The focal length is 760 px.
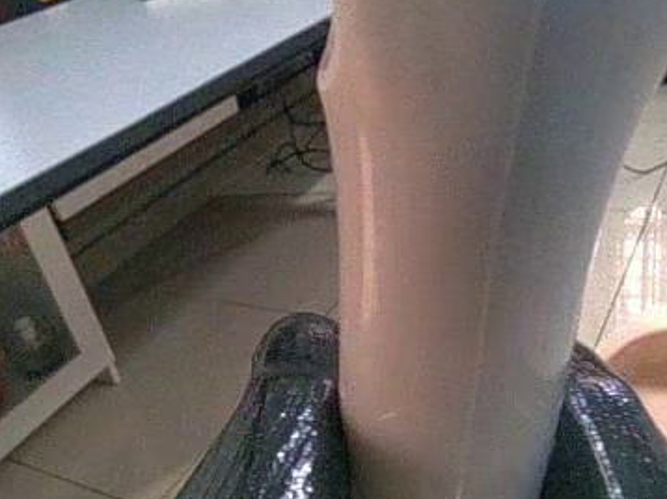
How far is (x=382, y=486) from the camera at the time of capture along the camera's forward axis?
0.07 metres

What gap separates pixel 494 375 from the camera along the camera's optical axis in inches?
2.40

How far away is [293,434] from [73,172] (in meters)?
0.49

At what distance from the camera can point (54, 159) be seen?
1.683 ft

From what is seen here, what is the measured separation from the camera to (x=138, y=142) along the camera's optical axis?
0.56 metres

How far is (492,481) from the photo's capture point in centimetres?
6.5

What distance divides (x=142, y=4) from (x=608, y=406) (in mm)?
1034

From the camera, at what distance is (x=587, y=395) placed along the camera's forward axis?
0.07 meters

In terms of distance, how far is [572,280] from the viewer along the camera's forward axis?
0.201ft

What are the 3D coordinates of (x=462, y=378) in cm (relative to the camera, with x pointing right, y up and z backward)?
(1.0, -1.0, -6.0)

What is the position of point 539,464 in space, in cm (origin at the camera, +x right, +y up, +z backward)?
(1.9, -2.0, -6.9)

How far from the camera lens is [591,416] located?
0.07 meters

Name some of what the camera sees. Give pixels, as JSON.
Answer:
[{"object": "pale handle", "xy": [505, 213]}]
